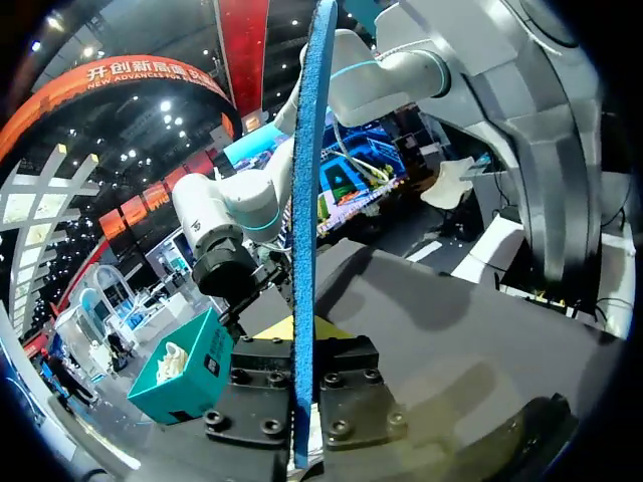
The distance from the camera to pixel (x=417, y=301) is 41 centimetres.
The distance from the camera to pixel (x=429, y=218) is 229 centimetres.
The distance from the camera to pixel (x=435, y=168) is 355 centimetres.
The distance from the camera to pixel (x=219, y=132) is 569 centimetres.
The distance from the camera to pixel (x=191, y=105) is 388 centimetres.
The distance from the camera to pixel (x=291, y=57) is 423 centimetres.
